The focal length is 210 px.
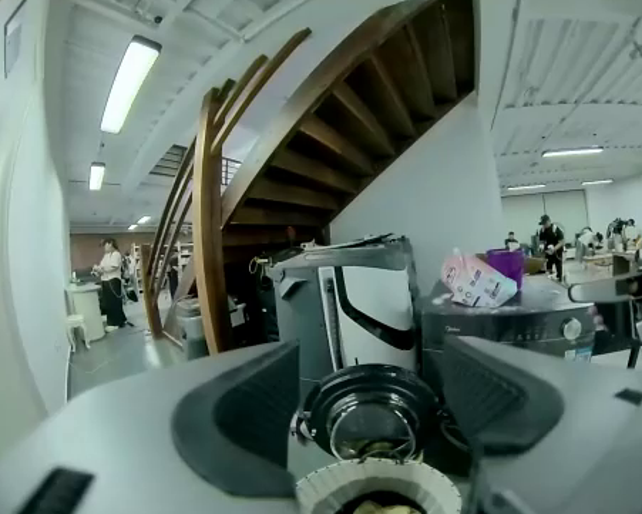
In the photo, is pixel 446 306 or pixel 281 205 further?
pixel 281 205

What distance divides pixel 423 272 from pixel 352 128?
1.444 metres

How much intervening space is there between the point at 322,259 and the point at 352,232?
135.2cm

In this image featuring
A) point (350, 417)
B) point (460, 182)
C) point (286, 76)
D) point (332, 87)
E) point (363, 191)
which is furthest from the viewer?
point (363, 191)

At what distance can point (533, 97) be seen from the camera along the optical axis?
3.978 ft

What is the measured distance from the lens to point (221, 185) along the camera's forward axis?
5.247 feet

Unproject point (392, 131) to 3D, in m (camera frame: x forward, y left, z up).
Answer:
(1.627, -0.594, 1.115)

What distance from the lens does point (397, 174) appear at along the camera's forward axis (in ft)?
6.197

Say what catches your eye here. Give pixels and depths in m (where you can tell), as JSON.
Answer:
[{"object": "door", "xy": [372, 416], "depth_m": 0.587}, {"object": "basket", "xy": [316, 494]}]

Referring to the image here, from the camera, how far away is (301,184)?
68.81 inches

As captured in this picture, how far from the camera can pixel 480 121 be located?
4.568 ft

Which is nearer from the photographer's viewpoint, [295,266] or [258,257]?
[295,266]

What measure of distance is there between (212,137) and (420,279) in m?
2.130

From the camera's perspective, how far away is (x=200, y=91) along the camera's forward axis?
1.371 metres

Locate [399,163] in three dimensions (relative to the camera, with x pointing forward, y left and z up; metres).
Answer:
(1.859, -0.739, 0.920)

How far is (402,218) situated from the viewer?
1.940 metres

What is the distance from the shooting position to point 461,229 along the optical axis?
1671mm

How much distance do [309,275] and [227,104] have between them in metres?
1.311
